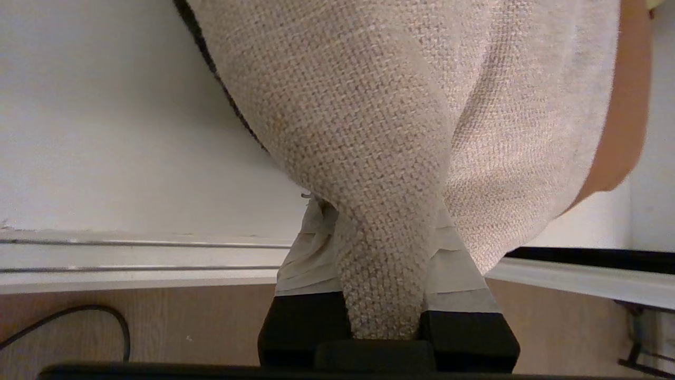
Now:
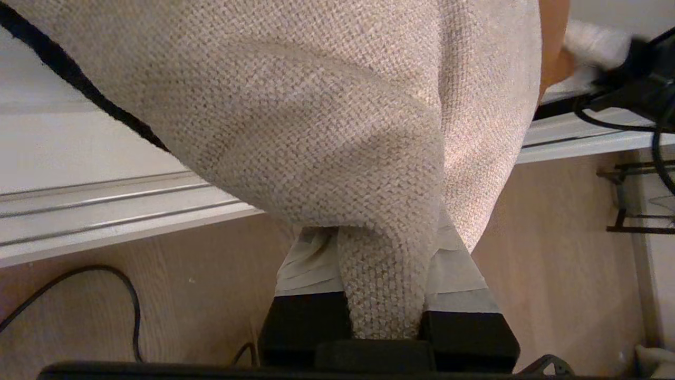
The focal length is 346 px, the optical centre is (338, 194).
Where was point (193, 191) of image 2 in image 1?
[217, 249]
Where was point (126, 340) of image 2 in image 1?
out of view
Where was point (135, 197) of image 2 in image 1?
[160, 246]
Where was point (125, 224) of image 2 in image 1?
[143, 271]
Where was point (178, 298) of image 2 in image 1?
[170, 355]
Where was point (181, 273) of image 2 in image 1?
[180, 329]
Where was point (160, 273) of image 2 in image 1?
[160, 325]
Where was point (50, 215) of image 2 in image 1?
[75, 249]
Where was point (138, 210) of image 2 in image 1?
[159, 259]
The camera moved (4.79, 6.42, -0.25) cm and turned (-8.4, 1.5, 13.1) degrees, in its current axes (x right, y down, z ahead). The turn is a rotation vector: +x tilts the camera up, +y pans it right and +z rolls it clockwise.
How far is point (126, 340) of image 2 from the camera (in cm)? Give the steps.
Same point in image 1: out of view, so can't triangulate
Depth ≈ 59.9 cm
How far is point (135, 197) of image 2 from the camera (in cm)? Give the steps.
Same point in image 1: (160, 246)
Lens distortion: small
Corrected for the turn = (160, 246) rotated by (8.4, -1.5, -13.1) degrees = (163, 235)
Parallax in y = 235 - 197 = 38 px
Pixels from centre = 235 - 194 = 41 px
Depth = (focal length × move down - pixels from centre × move ahead) / parallax = (346 × 6.42 - 41 × (-0.25)) / 38 = (2221.32 - (-10.25)) / 38 = 2231.57 / 38 = 58.7 cm
